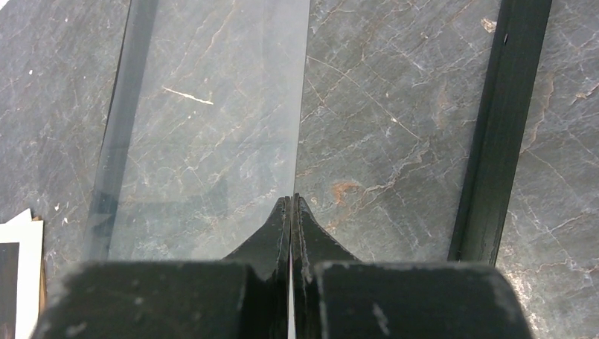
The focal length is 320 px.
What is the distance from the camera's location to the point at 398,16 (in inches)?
7.88

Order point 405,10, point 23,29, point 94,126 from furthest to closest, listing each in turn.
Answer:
point 23,29 → point 94,126 → point 405,10

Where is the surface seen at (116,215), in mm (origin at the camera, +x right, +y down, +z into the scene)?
(-182, 46, 315)

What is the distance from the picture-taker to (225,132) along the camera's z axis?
258 millimetres

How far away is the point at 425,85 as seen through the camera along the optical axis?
190 millimetres

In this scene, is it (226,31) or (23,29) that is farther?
(23,29)

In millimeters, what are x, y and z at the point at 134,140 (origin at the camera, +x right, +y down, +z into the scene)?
(-162, -28, 311)

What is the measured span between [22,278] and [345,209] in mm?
428

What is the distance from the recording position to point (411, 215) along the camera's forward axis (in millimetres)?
188

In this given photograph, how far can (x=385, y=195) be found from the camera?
0.196 meters

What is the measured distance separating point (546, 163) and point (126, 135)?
0.338 m

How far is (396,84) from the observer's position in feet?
0.648

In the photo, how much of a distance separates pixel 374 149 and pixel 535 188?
0.277ft

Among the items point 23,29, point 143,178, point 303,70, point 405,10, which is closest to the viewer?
point 405,10

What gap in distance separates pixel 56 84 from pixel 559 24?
0.491m

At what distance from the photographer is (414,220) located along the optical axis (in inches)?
7.35

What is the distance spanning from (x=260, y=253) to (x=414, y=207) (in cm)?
13.0

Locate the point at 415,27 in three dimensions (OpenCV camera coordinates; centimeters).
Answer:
(7.1, -8.7, 19.5)

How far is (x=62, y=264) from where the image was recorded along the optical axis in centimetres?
35.4

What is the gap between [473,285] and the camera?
3.2 cm

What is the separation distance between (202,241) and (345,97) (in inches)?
6.30

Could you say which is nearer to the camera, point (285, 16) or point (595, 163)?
point (595, 163)

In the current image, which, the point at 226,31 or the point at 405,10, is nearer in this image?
the point at 405,10
